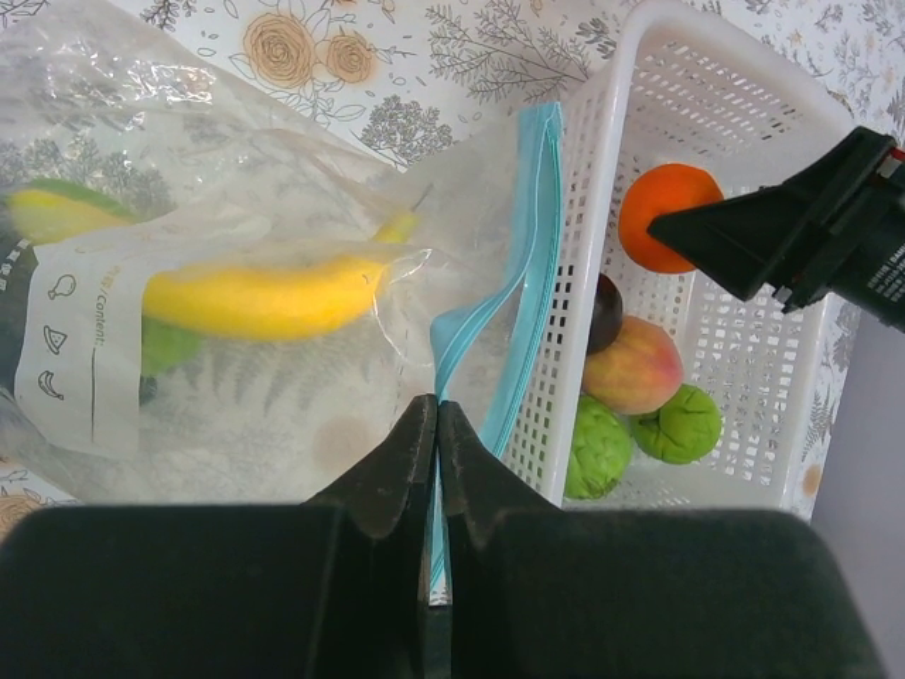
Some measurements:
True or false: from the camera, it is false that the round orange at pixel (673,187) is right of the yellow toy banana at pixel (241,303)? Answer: False
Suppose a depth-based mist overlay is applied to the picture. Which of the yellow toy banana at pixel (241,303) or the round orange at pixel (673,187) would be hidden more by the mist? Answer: The round orange
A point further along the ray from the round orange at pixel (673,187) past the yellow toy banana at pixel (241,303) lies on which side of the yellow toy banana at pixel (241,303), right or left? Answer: Left
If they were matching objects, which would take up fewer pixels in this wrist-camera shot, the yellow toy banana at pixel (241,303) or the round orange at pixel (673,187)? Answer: The round orange
